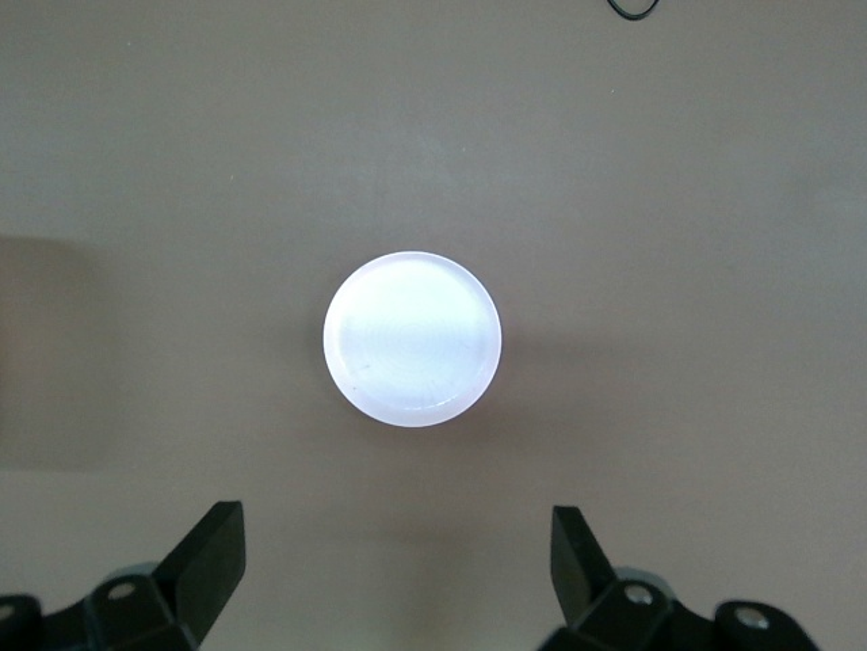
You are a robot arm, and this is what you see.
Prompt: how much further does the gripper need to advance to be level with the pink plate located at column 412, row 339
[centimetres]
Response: approx. 39.2cm

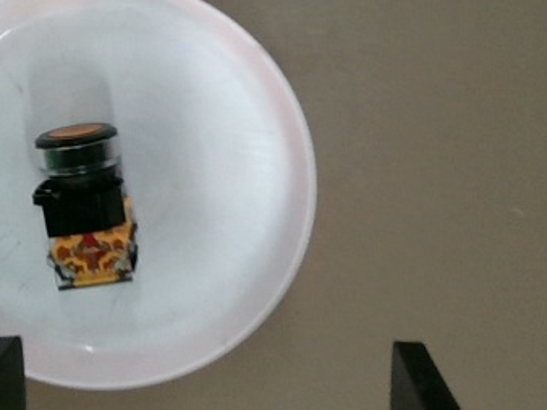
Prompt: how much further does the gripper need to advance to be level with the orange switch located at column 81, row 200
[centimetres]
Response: approx. 9.7cm

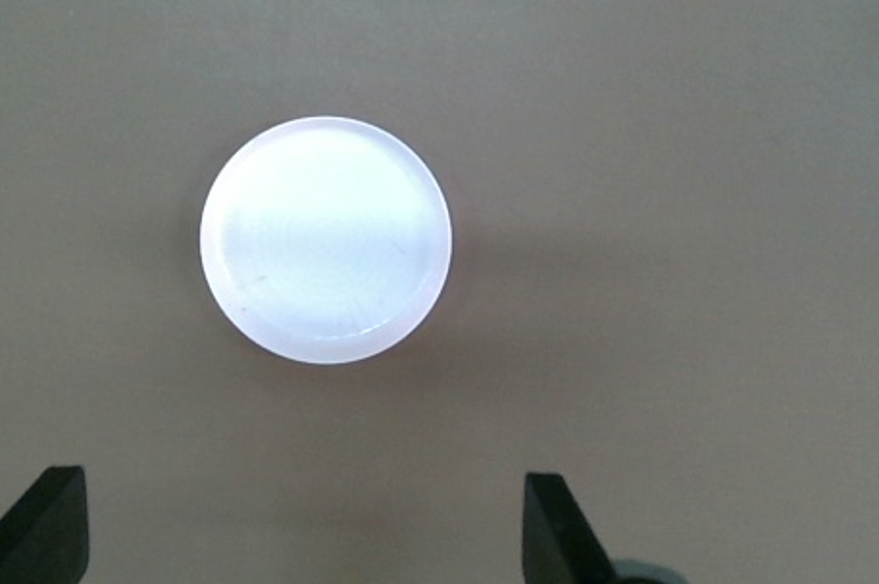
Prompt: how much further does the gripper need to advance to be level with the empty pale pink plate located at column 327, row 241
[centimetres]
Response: approx. 39.4cm

